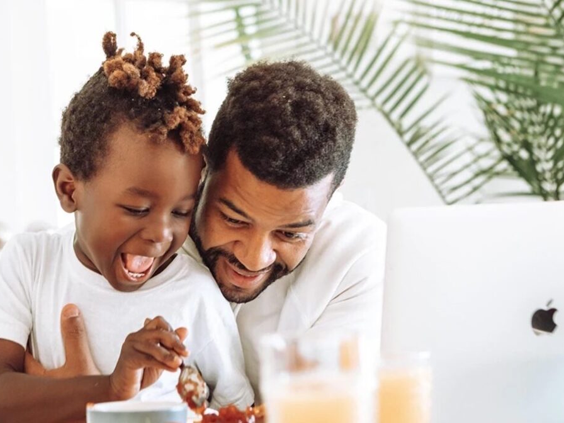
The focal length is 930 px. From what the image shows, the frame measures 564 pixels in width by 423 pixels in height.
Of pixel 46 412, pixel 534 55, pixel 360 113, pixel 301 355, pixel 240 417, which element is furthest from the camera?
pixel 360 113

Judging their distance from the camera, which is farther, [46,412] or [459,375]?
[46,412]

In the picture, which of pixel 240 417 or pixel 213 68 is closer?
pixel 240 417

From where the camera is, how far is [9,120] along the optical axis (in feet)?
8.82

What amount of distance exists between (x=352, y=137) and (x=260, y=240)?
224mm

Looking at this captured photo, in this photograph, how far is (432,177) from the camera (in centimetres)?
260

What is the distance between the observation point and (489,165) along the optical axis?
3.55 metres

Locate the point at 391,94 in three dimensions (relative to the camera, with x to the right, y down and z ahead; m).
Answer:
(0.30, -0.32, 2.55)

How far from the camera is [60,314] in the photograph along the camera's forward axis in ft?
4.81

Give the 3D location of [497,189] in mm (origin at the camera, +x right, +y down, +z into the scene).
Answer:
(822, -83, 3587)

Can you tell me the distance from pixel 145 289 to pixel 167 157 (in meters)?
0.26

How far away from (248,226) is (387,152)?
193cm

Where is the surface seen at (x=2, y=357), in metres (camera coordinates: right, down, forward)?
(-0.43, 0.22, 1.42)

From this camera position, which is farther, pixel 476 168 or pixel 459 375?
pixel 476 168

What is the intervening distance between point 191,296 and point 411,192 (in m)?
2.00

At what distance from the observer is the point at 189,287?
4.90 feet

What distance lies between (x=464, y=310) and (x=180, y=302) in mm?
576

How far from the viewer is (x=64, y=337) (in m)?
1.44

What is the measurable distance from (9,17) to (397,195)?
146cm

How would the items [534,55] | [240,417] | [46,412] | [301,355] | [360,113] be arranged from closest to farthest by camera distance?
1. [301,355]
2. [240,417]
3. [46,412]
4. [534,55]
5. [360,113]

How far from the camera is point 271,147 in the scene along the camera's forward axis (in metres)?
1.39

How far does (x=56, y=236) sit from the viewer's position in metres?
1.60

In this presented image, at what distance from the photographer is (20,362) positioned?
1442 mm
